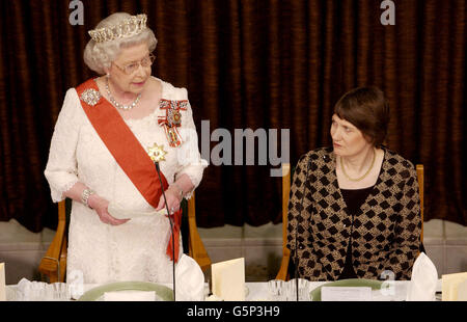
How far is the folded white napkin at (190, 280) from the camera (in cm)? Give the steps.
Endpoints: (185, 254), (185, 301)
Actual span ≈ 14.5 cm
Span in the image = 301 - 254 = 47 px
Focal length ≈ 3990 px
Distance = focal length · actual span / span in the image = 3990 · 14.5 / 47 = 1231.0 cm
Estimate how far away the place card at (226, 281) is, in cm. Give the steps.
Endpoints: (228, 259), (228, 300)
Actual span ≈ 12.7 cm
Span in the image = 300 - 259 = 41 px
Distance = focal length · actual span / span in the image = 3990 · 12.7 / 41 = 1235.9 cm
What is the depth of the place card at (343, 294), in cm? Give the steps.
Endpoints: (320, 293), (372, 293)
Actual span ≈ 16.1 cm
Span in the image = 372 - 320 = 52 px
Distance = focal length · actual span / span in the image = 3990 · 16.1 / 52 = 1235.4 cm
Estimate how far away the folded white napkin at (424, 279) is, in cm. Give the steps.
Endpoints: (423, 252), (415, 301)
Actual span ≈ 15.2 cm
Span in the image = √((423 - 415)² + (301 - 252)²) = 50 px
Distance = focal length · actual span / span in the image = 3990 · 15.2 / 50 = 1213.0 cm
